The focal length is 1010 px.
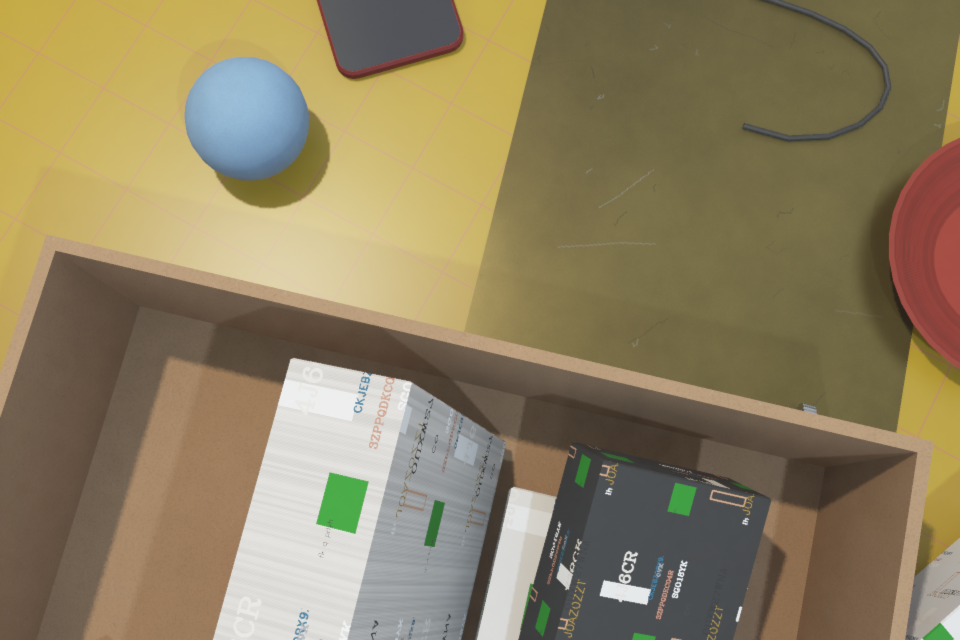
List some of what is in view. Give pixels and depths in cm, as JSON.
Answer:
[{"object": "ball", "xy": [246, 118], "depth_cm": 52.5}]

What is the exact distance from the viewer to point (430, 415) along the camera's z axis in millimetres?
412

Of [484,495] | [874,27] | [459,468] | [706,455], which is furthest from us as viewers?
[874,27]

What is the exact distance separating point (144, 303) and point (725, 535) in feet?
1.067

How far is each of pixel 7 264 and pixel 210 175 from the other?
0.407ft

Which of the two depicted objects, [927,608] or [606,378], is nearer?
[606,378]

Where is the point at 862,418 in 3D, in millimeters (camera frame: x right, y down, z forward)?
(211, 54, 559)

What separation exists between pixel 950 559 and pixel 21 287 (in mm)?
525

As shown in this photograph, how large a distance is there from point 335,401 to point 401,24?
291 mm

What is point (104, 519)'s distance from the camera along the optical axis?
0.543 meters

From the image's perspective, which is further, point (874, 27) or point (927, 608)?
point (874, 27)

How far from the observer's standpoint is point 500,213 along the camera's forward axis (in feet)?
1.907

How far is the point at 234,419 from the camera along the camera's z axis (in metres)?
0.554

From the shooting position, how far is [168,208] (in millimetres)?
581

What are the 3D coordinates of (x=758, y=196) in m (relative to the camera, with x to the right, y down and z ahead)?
(0.161, -0.071, 0.584)

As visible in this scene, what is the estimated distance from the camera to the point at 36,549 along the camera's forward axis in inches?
19.86

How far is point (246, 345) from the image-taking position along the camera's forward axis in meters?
0.562

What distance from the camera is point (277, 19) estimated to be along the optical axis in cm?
60.5
